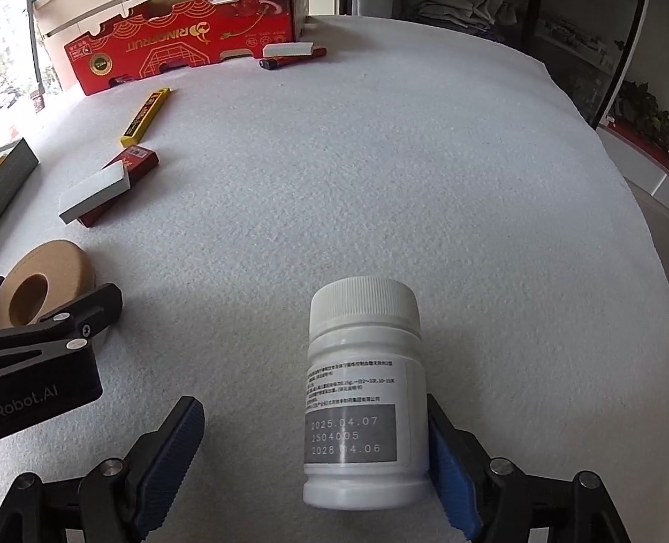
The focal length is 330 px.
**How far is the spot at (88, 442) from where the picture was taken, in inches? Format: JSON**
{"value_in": 3.9}

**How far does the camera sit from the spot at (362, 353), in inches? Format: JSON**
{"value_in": 3.6}

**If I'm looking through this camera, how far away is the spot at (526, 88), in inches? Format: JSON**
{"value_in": 12.4}

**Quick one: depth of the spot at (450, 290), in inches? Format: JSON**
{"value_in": 5.8}

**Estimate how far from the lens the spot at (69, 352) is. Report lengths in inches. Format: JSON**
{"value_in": 2.8}

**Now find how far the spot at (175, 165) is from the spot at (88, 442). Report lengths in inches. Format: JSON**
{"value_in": 6.9}

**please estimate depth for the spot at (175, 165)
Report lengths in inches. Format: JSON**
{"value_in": 7.7}

